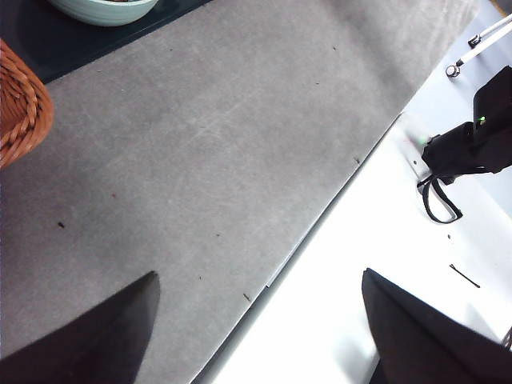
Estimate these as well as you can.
Suppose you drive the end effector forward by 40 centimetres. Would you still come up short of the bowl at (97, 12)? Yes or no? Answer: No
For the bowl, give the up-or-down offset from the gripper's boresight in the wrist image. Reply in plain English. Answer: The end-effector-frame vertical offset from the gripper line to the bowl comes out to 10.4 centimetres up.
In this picture, the bowl is left of the gripper or right? Reply in plain English. Answer: To line up with the bowl, the gripper must shift left.
